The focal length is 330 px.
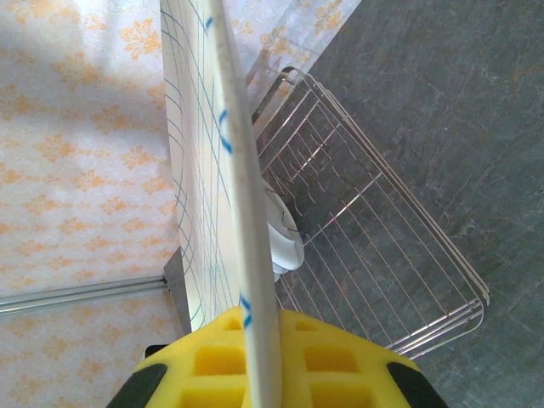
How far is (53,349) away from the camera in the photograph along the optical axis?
0.78m

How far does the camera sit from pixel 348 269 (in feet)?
1.73

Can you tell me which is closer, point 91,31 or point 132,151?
point 91,31

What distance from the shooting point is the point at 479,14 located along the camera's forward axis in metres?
0.40

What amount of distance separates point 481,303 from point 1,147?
672 mm

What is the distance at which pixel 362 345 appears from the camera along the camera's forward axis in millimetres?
70

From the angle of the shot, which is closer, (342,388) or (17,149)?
(342,388)

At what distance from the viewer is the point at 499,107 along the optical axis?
38.5cm

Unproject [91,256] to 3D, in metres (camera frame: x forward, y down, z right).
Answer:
(0.783, 0.131, -0.437)

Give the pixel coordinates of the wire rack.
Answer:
(391, 255)

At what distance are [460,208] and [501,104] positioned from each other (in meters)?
0.13

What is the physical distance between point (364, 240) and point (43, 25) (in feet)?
1.62

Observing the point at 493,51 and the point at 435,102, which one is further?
the point at 435,102

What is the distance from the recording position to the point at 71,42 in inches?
15.64

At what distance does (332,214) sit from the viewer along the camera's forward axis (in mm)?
552

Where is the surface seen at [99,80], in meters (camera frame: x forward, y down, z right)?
(0.451, -0.165, -0.241)

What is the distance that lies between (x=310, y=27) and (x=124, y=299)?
85.1cm

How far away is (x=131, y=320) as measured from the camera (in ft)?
3.02
